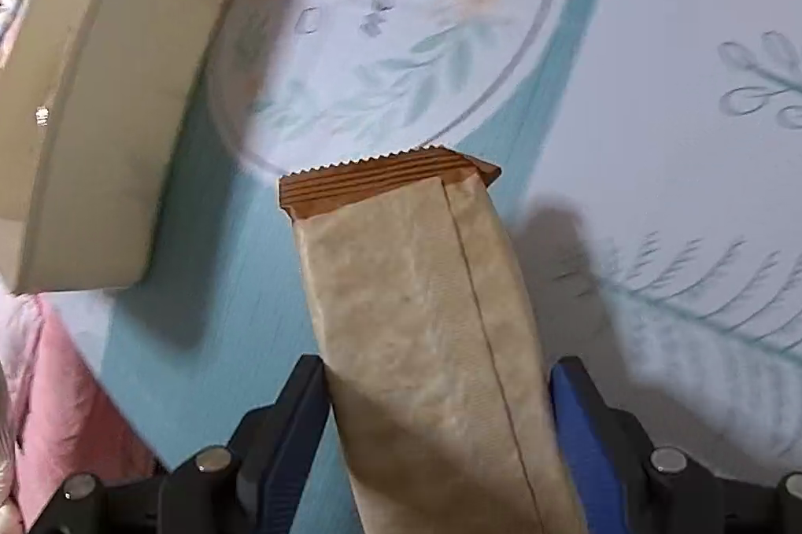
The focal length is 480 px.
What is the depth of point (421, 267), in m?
0.123
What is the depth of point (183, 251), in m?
0.246
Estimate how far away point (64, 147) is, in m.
0.188
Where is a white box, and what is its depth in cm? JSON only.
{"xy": [122, 45], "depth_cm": 20.3}
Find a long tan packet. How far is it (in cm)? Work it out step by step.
Location: (437, 374)
Edges: (333, 406), (543, 353)
Span in pixels = sqrt((543 - 333)^2 + (406 - 353)^2) = 217 px
True span ≈ 5.3 cm
Distance from the camera = focal length * true span / span in pixels = 480 * 5.3 / 217 = 11.7 cm
